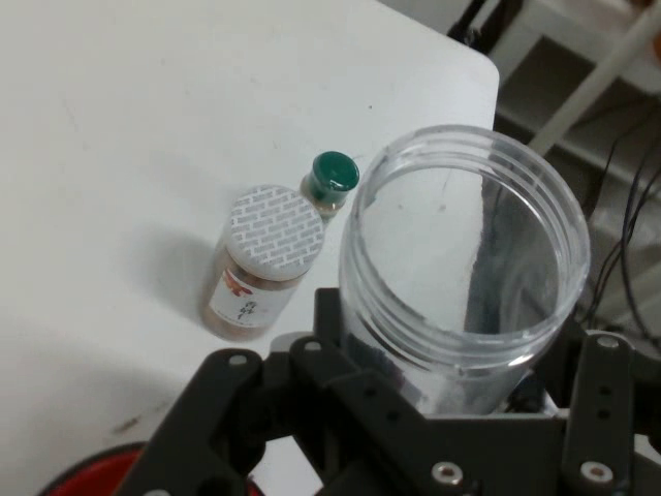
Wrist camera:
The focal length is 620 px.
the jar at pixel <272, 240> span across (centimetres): 5.7
